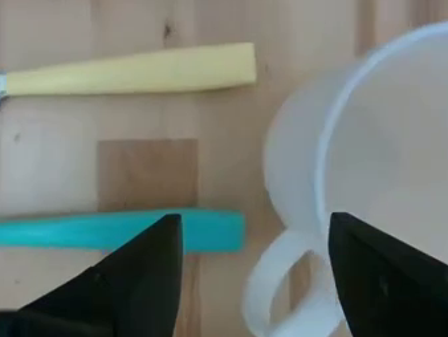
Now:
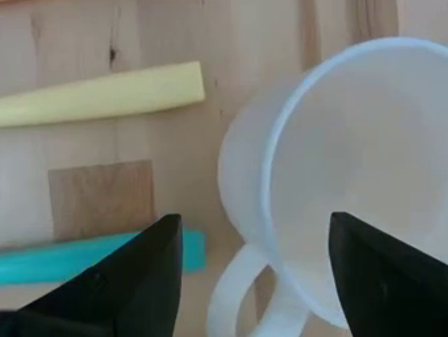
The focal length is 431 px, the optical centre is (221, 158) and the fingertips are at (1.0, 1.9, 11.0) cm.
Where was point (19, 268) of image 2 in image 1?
[62, 233]
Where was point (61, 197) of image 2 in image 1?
[107, 168]
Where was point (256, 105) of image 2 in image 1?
[307, 91]
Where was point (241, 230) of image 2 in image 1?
[283, 215]
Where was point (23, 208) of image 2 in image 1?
[69, 176]
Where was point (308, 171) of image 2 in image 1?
[356, 162]
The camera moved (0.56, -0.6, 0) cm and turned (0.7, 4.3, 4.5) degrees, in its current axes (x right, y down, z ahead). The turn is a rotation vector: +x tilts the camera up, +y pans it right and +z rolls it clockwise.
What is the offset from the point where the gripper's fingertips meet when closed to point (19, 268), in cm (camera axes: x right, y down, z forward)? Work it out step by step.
Same point in image 1: (62, 233)
Lens distortion: small, but the shift is too small to rely on once the turn is undone
Depth ≈ 18.1 cm
Right of the camera = (x - centre x) × depth / focal length = (19 - 221) × 18.1 / 431 = -8.5 cm
Down from the camera = (y - centre y) × depth / focal length = (268 - 158) × 18.1 / 431 = 4.6 cm
Offset = (right, down, depth) - fingertips = (-8.5, 4.6, 18.1) - (1.0, 1.9, 11.0) = (-9.5, 2.7, 7.1) cm
Is that point where the fingertips would close? no
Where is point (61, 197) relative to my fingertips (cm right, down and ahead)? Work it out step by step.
Same point in image 1: (107, 168)
Lens distortion: small
Corrected for the turn = (107, 168) rotated by (-0.7, -4.3, -4.5) degrees = (73, 184)
Disparity in y = 184 - 197 = -13 px
Pixels from centre = 184 - 158 = 26 px
Depth = (focal length × move down - pixels from centre × move ahead) / disparity = (431 × (-0.6) - 26 × 0) / (-13) = (-258.6 - 0) / (-13) = -258.6 / (-13) = 19.9 cm
Right of the camera = (x - centre x) × depth / focal length = (61 - 221) × 19.9 / 431 = -7.4 cm
Down from the camera = (y - centre y) × depth / focal length = (197 - 158) × 19.9 / 431 = 1.8 cm
Offset = (right, down, depth) - fingertips = (-7.4, 1.8, 19.9) - (1.0, 1.9, 11.0) = (-8.4, -0.1, 8.9) cm
Is that point where the fingertips would close? no
